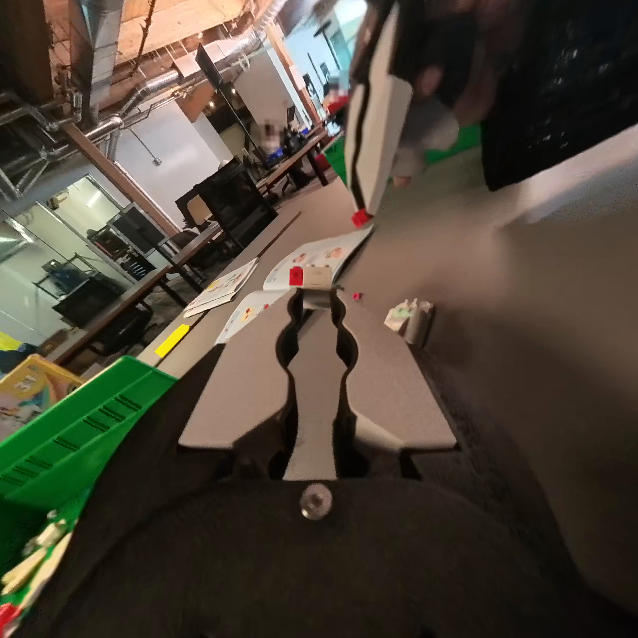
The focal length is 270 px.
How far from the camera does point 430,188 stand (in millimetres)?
380

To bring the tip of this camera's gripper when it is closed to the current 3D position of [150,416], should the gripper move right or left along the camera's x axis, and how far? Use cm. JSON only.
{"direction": "left", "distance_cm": 4.4}

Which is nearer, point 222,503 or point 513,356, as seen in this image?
point 222,503

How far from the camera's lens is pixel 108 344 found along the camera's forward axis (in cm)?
249.0

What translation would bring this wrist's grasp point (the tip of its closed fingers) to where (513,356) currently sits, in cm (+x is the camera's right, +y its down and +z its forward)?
(11.4, 3.7, 0.5)

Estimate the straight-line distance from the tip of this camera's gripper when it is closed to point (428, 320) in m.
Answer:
0.103

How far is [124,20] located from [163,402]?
6421mm

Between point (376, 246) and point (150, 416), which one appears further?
point (376, 246)

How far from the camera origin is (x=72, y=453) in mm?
288

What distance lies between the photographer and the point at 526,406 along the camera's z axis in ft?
0.448

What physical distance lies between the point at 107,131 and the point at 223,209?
4.099 m

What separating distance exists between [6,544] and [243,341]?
0.441 meters

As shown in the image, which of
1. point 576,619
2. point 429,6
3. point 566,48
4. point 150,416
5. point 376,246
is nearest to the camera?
point 576,619

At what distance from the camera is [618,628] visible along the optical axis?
83 millimetres

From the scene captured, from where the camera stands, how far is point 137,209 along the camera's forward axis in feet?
6.053

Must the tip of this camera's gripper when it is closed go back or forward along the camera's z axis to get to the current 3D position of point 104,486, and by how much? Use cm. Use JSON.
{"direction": "back", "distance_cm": 9.7}

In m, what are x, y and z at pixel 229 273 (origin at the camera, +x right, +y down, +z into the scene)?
(-0.223, -0.112, 0.669)

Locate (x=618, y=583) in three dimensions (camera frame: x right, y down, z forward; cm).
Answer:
(9.9, 8.7, 8.8)

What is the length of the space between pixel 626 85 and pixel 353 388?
0.250 m

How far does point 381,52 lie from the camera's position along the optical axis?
14.7 centimetres

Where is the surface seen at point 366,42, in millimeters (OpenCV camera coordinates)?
(30, -175, 169)

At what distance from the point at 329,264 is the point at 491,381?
253mm

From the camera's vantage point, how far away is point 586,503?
0.341 ft

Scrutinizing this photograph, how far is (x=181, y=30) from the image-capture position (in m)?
4.635

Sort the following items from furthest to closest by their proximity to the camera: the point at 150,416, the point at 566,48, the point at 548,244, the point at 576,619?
the point at 548,244, the point at 566,48, the point at 150,416, the point at 576,619

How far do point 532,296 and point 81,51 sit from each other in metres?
4.953

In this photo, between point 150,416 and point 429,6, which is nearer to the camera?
point 150,416
